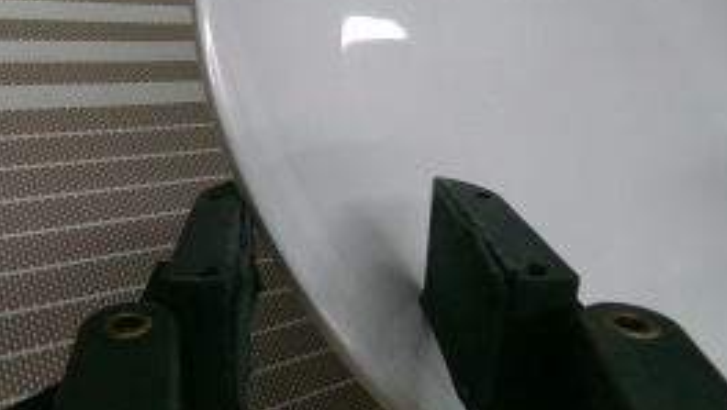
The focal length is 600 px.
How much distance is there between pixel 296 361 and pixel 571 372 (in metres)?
0.146

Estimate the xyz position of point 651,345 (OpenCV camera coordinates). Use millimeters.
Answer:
(31, 15, 68)

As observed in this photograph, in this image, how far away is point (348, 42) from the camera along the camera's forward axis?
12.3cm

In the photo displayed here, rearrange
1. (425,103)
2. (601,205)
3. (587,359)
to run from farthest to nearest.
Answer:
(601,205) → (425,103) → (587,359)

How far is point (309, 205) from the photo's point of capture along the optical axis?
9.7 centimetres

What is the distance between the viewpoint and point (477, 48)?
0.511 feet

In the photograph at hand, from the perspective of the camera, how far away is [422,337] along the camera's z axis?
0.096 metres

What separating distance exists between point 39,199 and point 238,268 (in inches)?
5.50

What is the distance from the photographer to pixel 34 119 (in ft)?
0.657

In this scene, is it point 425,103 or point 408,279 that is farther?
point 425,103

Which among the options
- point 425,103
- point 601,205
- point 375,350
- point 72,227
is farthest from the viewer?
point 72,227

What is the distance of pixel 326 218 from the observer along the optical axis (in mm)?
98

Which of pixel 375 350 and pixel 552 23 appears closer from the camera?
pixel 375 350

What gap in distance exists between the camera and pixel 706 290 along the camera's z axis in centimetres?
16.5

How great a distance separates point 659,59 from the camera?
19.5 centimetres

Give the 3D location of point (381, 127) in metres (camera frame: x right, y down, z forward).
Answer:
(0.003, -0.015, 0.121)

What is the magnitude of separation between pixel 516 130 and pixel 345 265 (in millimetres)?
76

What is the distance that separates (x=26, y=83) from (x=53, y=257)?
7.1 centimetres

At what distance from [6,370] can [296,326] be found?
94mm

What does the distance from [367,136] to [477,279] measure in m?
0.045

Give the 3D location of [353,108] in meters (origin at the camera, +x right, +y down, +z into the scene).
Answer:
(-0.002, -0.019, 0.117)

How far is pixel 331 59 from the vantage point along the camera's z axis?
0.116 metres

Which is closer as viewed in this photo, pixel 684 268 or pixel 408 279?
pixel 408 279
